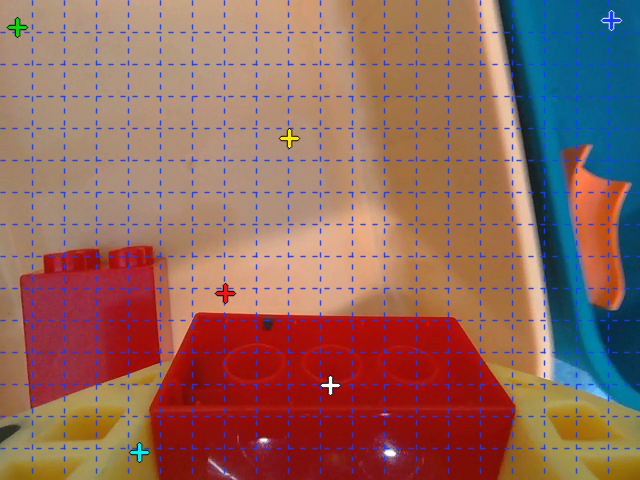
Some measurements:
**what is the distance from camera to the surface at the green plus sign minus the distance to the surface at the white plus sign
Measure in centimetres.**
Estimated 5.0 centimeters.

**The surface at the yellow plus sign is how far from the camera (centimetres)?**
Maybe 14.5 centimeters.

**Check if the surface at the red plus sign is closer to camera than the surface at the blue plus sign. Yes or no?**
Yes

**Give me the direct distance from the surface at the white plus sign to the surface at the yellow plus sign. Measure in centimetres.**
Around 10.1 centimeters, point to point.

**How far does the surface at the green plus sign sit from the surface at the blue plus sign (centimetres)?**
Somewhere around 25.4 centimeters.

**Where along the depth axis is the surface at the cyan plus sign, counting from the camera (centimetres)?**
I'd say 5.7 centimeters.

